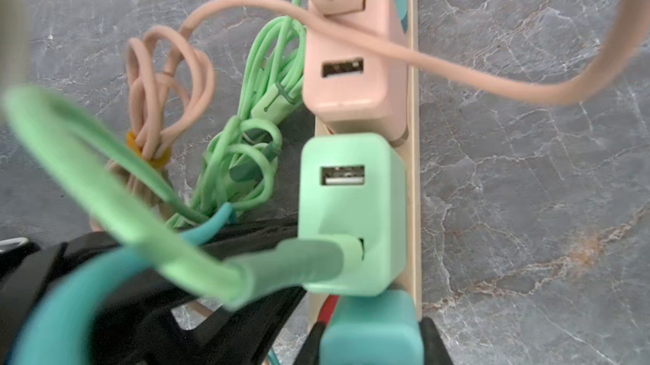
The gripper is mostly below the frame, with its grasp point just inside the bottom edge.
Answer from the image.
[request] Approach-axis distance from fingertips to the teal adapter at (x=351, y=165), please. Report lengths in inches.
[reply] 0.4
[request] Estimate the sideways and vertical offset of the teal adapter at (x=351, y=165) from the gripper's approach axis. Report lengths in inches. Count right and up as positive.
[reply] -0.2, 2.1
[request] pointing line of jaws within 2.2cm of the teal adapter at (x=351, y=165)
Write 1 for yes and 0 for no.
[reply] 0
